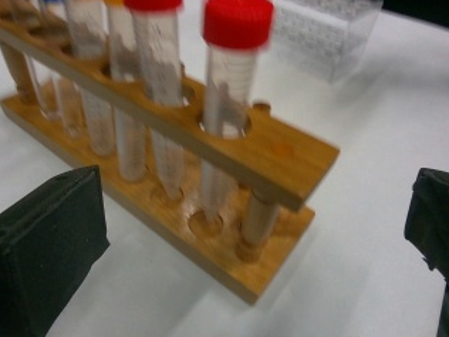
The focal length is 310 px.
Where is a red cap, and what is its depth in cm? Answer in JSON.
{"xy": [237, 22], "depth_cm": 8.9}
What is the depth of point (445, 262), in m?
0.07
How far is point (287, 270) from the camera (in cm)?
17.4
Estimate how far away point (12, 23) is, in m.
0.17
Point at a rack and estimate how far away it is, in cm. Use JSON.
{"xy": [279, 161], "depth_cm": 11.2}
